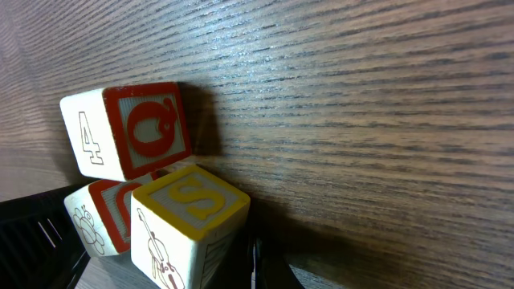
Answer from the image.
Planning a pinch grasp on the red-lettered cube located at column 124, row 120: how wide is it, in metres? 0.028
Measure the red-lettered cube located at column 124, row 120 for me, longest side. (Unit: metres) 0.041
